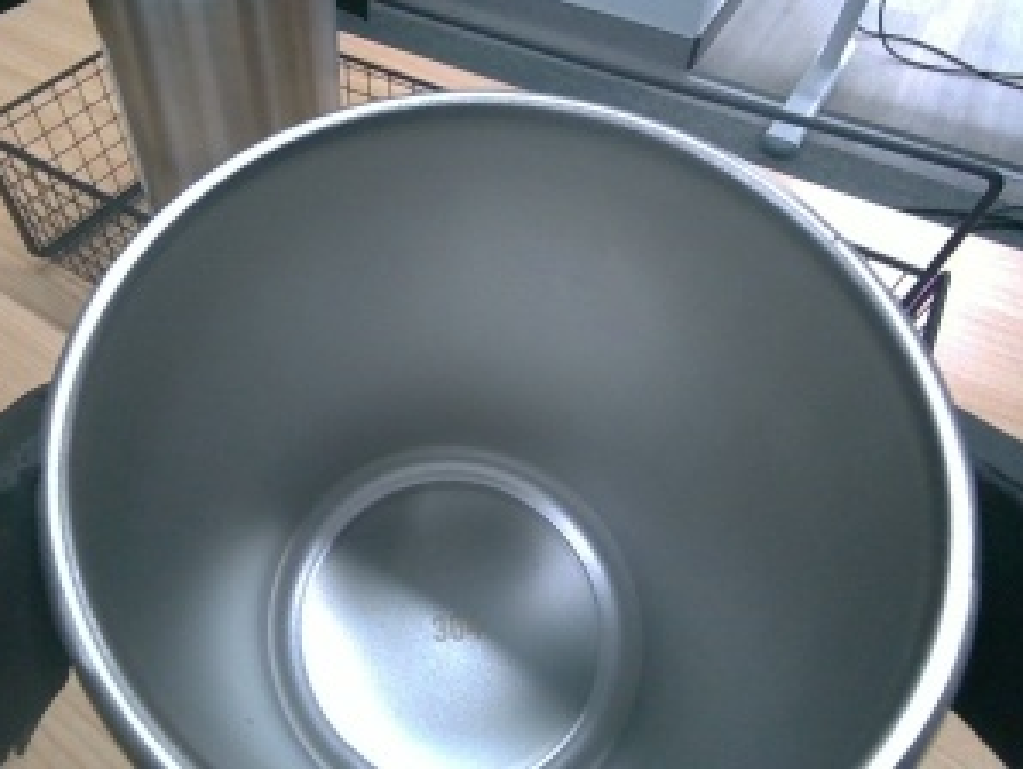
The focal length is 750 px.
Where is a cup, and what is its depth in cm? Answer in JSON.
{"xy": [502, 461], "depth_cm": 11.6}
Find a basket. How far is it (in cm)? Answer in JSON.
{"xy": [46, 166], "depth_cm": 30.0}
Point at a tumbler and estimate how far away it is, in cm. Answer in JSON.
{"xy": [207, 49], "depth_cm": 24.6}
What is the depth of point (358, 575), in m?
0.110
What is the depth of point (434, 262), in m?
0.096
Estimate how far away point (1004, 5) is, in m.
1.874
